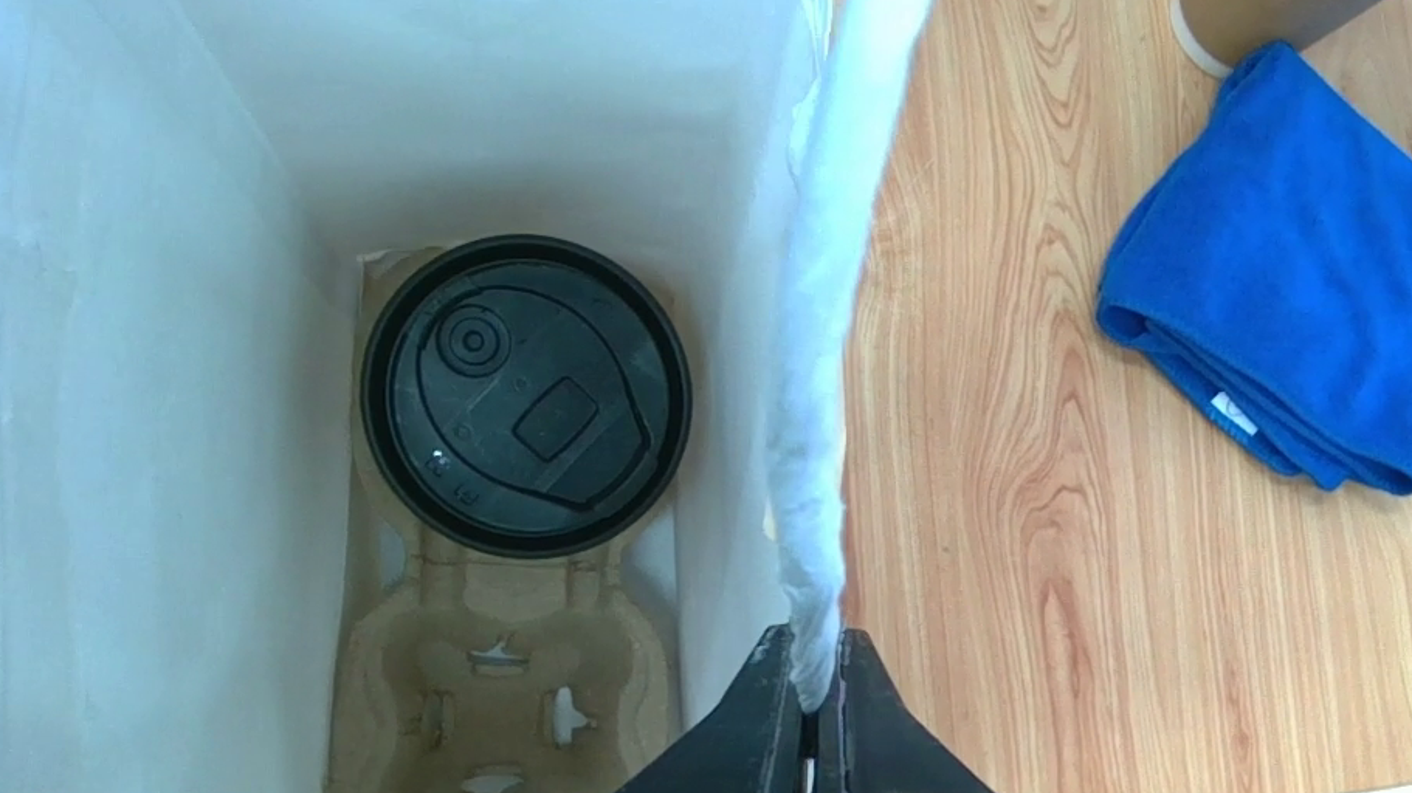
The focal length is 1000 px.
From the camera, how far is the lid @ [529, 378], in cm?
~28.3 cm
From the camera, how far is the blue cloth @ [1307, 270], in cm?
~43.3 cm
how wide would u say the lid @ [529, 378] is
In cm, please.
~9.2 cm
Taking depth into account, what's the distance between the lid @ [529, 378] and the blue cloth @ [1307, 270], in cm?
~34.0 cm
